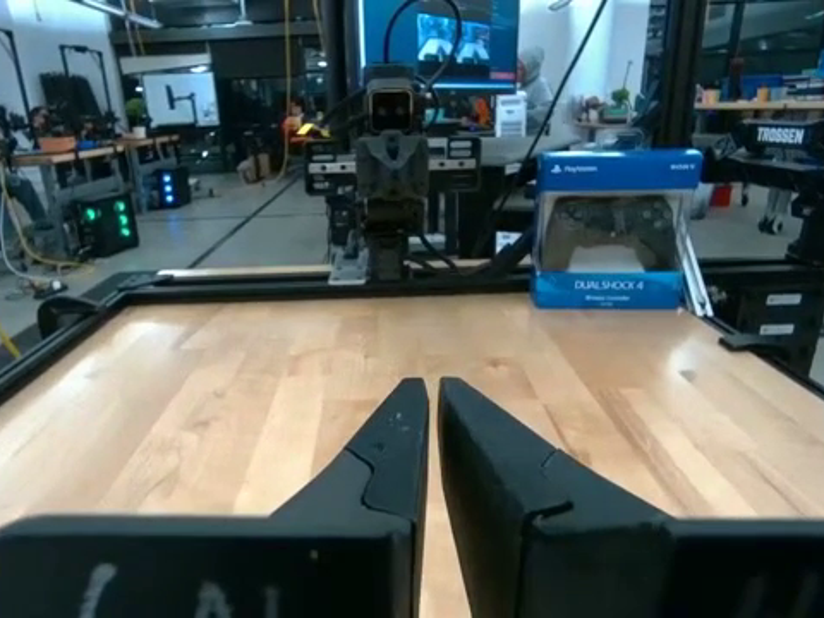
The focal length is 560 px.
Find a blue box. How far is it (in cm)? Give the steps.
Pixel: (615, 196)
Edges: (616, 151), (616, 308)
Span in the image = 308 - 151 = 157 px
Actual span: about 18.4 cm
Depth = focal length * actual span / span in the image = 560 * 18.4 / 157 = 65.6 cm
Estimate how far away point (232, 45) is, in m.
5.687
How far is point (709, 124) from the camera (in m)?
4.790
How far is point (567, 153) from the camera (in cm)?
62.6
